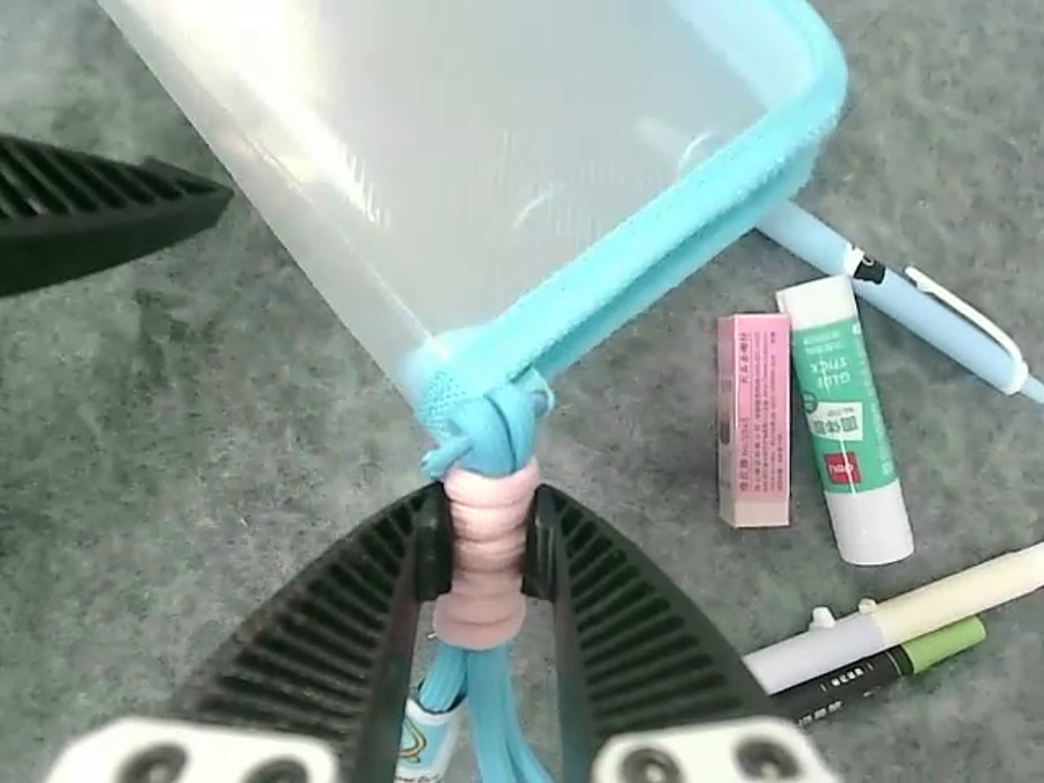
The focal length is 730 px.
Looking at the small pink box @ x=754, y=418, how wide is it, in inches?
Roughly 0.8 in
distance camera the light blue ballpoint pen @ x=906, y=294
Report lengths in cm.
Roughly 21.3 cm
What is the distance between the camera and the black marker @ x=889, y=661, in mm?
Roughly 213 mm
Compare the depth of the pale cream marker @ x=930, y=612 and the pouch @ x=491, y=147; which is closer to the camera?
The pouch
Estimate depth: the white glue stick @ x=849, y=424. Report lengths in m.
Roughly 0.203 m
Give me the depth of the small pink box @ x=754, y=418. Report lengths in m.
Roughly 0.202 m
